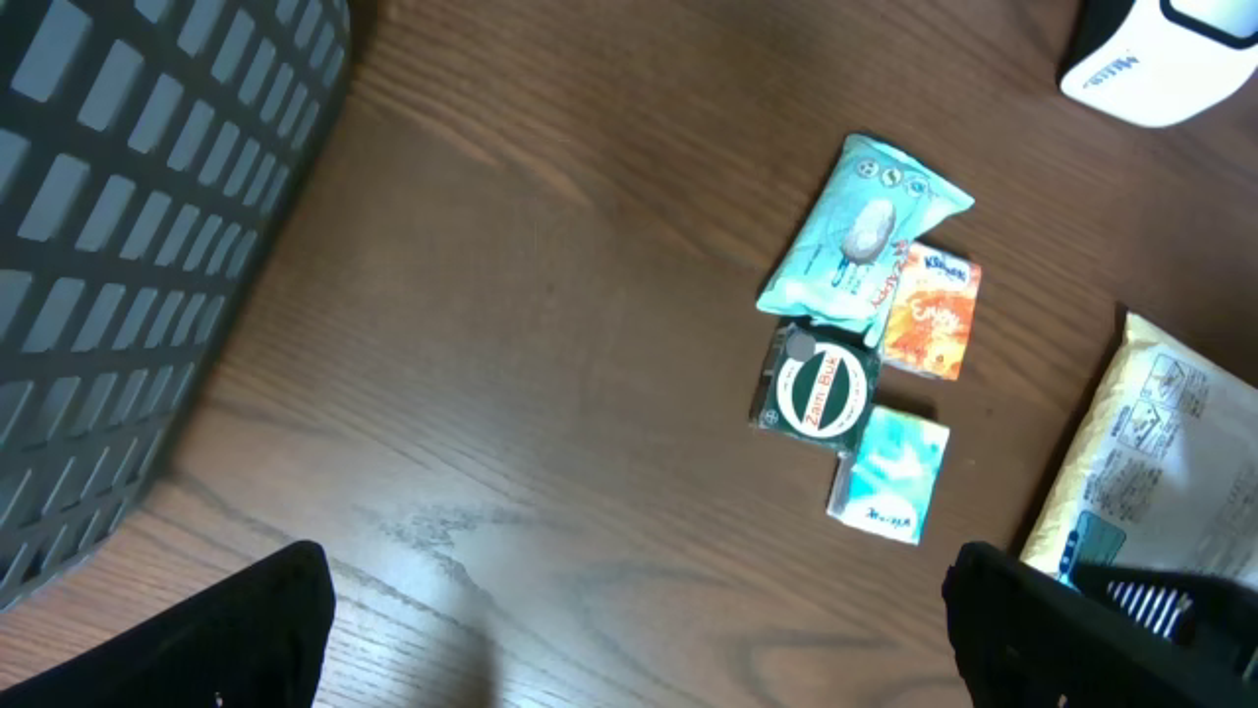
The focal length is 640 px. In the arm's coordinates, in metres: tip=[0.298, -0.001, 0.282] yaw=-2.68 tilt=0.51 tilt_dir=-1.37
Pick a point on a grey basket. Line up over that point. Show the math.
Grey basket: pixel (171, 97)
Where the gripper would land: (562, 427)
Gap right in the image ≈ -0.135 m
Gap up in the image ≈ 0.121 m
Image right, in the arm's axes = (cos(yaw), sin(yaw)) = (cos(-2.68), sin(-2.68)) = (-0.895, -0.445)
Image up, in the arm's axes = (-sin(yaw), cos(yaw)) = (0.445, -0.895)
Move = gap right × image right + gap up × image up = -0.135 × (-0.895, -0.445) + 0.121 × (0.445, -0.895) = (0.175, -0.048) m
Target = tip + move = (0.298, -0.001) + (0.175, -0.048) = (0.473, -0.049) m
Distance to move = √(0.175² + (-0.048)²) = 0.181 m
Lined up to begin with (within 0.02 m)? 0.181 ≥ 0.02, so no
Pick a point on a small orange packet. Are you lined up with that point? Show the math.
Small orange packet: pixel (936, 294)
Where the gripper would land: (562, 427)
Gap right in the image ≈ 0.220 m
Gap up in the image ≈ 0.081 m
Image right, in the arm's axes = (cos(yaw), sin(yaw)) = (cos(-2.68), sin(-2.68)) = (-0.895, -0.445)
Image up, in the arm's axes = (-sin(yaw), cos(yaw)) = (0.445, -0.895)
Move = gap right × image right + gap up × image up = 0.220 × (-0.895, -0.445) + 0.081 × (0.445, -0.895) = (-0.161, -0.170) m
Target = tip + move = (0.298, -0.001) + (-0.161, -0.170) = (0.137, -0.171) m
Distance to move = √((-0.161)² + (-0.170)²) = 0.234 m
Lined up (within 0.02 m)? 0.234 ≥ 0.02, so no
